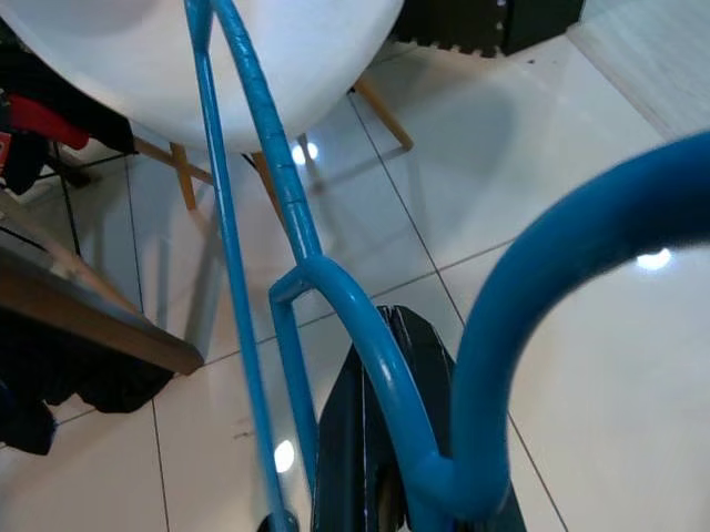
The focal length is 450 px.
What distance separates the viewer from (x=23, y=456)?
86.5 centimetres

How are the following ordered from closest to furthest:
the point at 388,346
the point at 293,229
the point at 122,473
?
the point at 388,346 → the point at 293,229 → the point at 122,473

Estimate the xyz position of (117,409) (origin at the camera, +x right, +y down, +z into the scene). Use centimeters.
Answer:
(-46.1, 28.9, 86.6)

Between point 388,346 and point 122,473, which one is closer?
point 388,346

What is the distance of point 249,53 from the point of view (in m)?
0.128

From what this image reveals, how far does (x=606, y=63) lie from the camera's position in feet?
3.205

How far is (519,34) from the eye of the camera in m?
1.022

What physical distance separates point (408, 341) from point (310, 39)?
22.57 inches

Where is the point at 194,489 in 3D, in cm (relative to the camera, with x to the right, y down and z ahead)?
(-27.9, 39.8, 77.6)

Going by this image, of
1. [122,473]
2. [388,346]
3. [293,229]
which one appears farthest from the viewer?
[122,473]

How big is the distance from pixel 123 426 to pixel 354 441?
3.062 feet

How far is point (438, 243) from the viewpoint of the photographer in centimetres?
87.7

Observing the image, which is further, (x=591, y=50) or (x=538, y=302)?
(x=591, y=50)

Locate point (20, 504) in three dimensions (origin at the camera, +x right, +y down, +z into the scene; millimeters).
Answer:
(-613, 448, 824)

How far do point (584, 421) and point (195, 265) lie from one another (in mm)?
783

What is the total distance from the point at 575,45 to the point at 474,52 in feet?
0.724

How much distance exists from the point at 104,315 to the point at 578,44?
1.098m

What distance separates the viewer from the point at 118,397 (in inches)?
34.04

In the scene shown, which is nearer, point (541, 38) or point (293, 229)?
point (293, 229)

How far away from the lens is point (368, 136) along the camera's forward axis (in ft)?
3.300

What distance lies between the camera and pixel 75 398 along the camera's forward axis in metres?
0.899

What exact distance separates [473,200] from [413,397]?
873 millimetres

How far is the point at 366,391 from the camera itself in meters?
0.075
